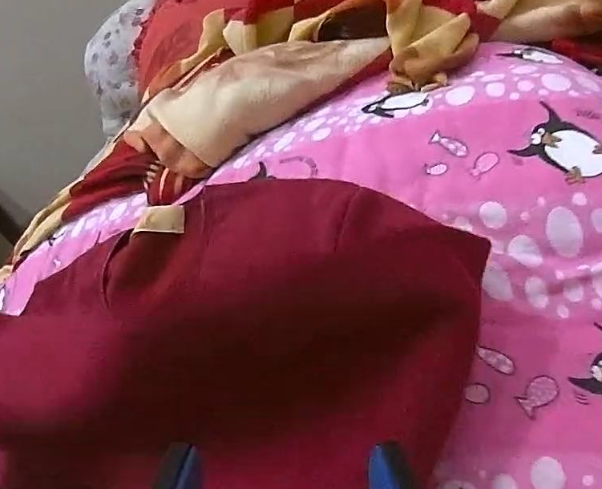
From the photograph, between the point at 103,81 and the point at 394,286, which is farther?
the point at 103,81

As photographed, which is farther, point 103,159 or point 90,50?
point 90,50

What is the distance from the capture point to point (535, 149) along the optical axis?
245 millimetres

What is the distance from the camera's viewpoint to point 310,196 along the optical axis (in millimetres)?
262

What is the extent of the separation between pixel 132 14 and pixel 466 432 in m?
1.074

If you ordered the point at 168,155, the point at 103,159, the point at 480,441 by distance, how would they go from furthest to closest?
the point at 103,159 → the point at 168,155 → the point at 480,441

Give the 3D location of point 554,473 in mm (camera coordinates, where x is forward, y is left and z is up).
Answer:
(154, -97, -82)

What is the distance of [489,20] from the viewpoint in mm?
379

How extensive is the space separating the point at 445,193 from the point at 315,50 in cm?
20.7

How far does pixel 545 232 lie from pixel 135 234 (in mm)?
259

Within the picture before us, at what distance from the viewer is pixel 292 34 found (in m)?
0.474

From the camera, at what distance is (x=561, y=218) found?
0.730 feet

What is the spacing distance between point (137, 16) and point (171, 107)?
2.303ft

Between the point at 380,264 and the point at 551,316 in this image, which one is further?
the point at 551,316

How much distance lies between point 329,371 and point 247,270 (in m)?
0.097

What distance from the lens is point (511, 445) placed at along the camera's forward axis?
16.6 centimetres

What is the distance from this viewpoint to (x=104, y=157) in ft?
1.706

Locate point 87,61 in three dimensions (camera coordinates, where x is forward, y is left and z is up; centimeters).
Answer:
(101.8, 48.2, 44.3)

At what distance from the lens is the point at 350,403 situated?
0.178 m

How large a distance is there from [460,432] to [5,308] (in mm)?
501

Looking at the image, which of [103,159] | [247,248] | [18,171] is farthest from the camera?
[18,171]

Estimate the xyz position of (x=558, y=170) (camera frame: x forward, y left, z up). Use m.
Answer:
(0.230, -0.132, 0.043)

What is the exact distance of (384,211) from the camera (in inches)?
9.24
